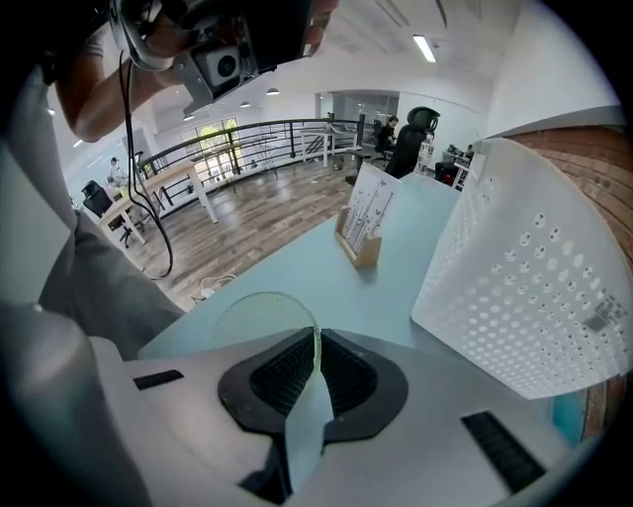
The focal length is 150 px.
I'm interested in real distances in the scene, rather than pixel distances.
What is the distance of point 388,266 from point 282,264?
18.3cm

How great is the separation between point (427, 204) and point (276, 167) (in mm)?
3268

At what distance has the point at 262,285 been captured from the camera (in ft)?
0.732

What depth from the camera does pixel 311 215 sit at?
5.583ft

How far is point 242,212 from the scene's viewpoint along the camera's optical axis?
5.814 ft

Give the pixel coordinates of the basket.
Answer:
(534, 288)

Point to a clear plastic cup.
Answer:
(259,320)

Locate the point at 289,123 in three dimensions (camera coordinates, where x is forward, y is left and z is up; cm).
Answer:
(257.4, 63.8, 289.0)

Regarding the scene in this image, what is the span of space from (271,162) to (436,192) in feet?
10.516

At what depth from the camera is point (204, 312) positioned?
18.8 cm

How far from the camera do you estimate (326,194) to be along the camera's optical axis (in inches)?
81.06

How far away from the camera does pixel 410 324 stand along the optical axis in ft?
0.582

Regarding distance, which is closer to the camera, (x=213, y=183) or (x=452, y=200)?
(x=452, y=200)

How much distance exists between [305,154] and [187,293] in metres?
3.506

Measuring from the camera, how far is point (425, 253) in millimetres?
270

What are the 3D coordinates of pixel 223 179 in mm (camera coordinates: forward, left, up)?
(2341, 1790, 1445)

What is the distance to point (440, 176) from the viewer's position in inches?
99.35

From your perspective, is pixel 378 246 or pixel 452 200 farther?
pixel 452 200

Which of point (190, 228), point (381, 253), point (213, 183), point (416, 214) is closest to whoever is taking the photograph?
point (381, 253)
